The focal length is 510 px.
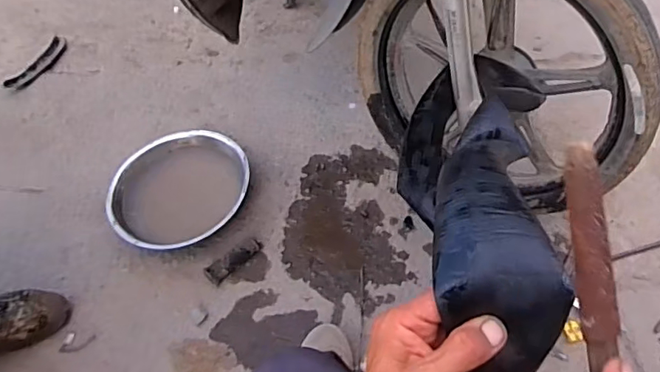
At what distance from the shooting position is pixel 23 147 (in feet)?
4.127

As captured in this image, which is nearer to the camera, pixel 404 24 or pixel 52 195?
pixel 404 24

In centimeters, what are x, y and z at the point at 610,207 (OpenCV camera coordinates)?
(60.2, 4.6, 104.5)

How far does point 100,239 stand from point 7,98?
540mm

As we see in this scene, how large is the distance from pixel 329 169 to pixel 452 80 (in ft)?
1.286

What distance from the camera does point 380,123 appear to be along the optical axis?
3.556ft

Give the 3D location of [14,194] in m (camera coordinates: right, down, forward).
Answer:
(-0.653, 0.018, 1.149)

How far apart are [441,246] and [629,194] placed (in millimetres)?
931

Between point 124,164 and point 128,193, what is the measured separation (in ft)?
0.225

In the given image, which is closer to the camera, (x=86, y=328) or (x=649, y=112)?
(x=649, y=112)

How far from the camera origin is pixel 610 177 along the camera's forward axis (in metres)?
0.823

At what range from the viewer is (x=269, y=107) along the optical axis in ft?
4.214

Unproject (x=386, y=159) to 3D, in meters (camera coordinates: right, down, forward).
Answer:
(0.129, -0.060, 1.153)

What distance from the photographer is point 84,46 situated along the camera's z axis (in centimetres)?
148.3

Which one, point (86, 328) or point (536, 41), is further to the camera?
point (536, 41)

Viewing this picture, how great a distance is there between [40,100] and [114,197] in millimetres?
476

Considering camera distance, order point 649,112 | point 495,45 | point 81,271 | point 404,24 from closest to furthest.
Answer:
point 649,112 → point 495,45 → point 404,24 → point 81,271

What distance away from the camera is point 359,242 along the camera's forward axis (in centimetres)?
104.4

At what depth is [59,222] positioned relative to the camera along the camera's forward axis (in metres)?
1.107

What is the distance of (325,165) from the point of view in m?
1.168

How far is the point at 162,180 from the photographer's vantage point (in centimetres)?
107.8

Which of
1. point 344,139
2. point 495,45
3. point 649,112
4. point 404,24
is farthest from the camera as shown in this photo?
point 344,139

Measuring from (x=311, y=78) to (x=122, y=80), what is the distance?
0.487 metres
